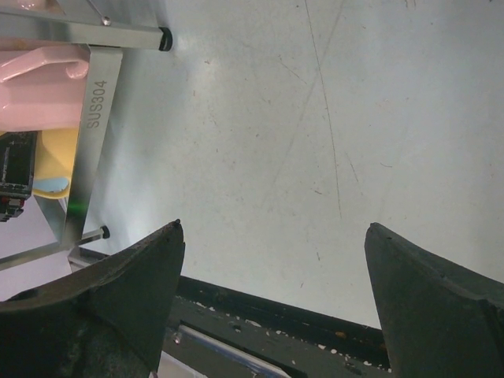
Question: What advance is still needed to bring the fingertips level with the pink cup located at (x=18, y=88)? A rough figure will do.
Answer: Around 19 cm

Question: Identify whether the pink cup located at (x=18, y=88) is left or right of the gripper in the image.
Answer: Left

